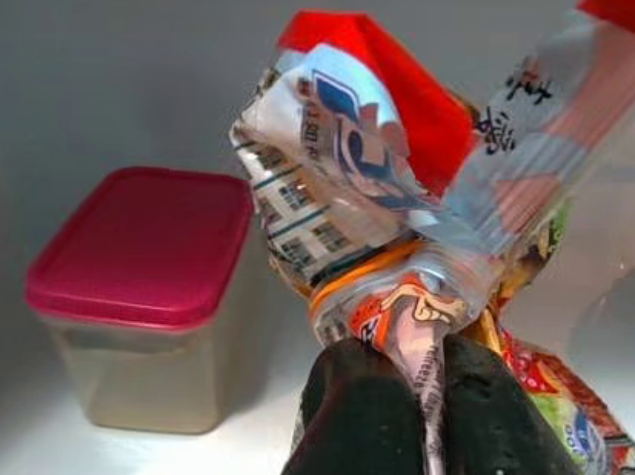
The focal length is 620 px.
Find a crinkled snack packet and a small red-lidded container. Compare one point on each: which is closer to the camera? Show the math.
Crinkled snack packet: pixel (397, 165), depth ≈ 8.8 cm
Small red-lidded container: pixel (152, 294), depth ≈ 19.1 cm
Compare the depths: 8.8 < 19.1
Closer: crinkled snack packet
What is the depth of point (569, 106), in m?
0.08
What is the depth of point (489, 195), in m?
0.09
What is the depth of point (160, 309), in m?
0.19
